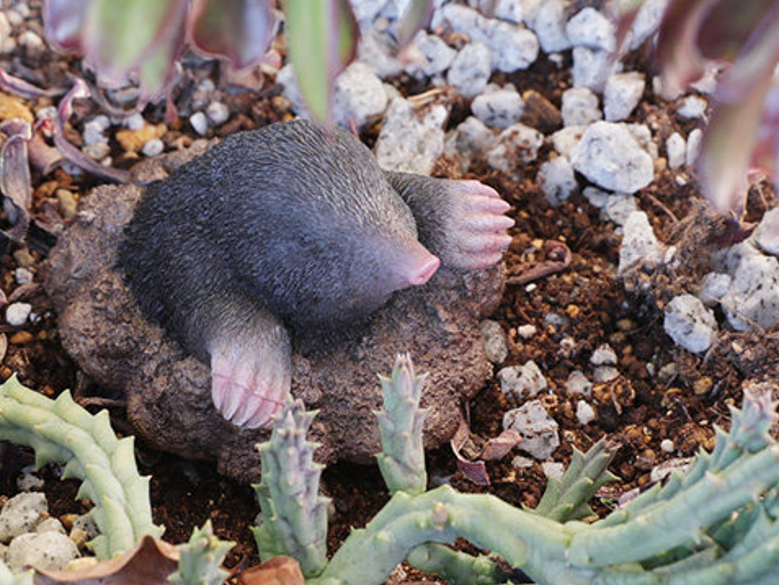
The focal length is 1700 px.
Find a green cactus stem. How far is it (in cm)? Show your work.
Position in the image: (291, 494)
Edges: (289, 399), (306, 576)
Size in the image = sqrt((306 - 289)^2 + (576 - 399)^2) = 178 px
Real size ≈ 4.2 cm
Depth = focal length * real size / size in the image = 1700 * 4.2 / 178 = 40.1 cm
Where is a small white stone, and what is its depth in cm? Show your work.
Position in the image: (613, 159)
Edges: (582, 139), (650, 182)
Size in the image = sqrt((650 - 582)^2 + (182 - 139)^2) = 80 px
Real size ≈ 2.5 cm
Depth = focal length * real size / size in the image = 1700 * 2.5 / 80 = 53.1 cm
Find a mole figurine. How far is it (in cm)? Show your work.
Position in the image: (291, 250)
Edges: (134, 296), (494, 192)
Size in the image = sqrt((494 - 134)^2 + (296 - 192)^2) = 375 px
Real size ≈ 10.7 cm
Depth = focal length * real size / size in the image = 1700 * 10.7 / 375 = 48.5 cm
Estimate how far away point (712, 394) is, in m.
0.48
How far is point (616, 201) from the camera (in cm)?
53.5
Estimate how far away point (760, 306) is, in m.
0.49
